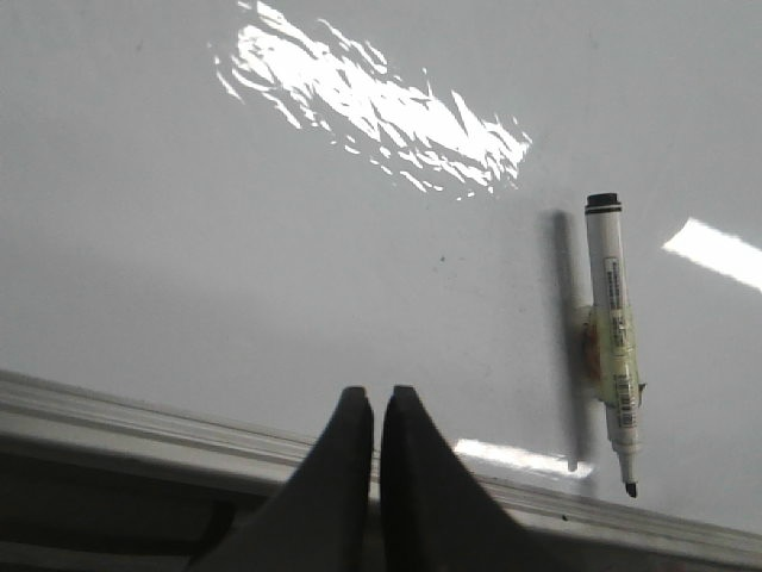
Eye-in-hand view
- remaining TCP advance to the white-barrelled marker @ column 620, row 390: 13.1 cm
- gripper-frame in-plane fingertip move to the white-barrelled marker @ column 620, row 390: 11.0 cm right, then 7.6 cm down
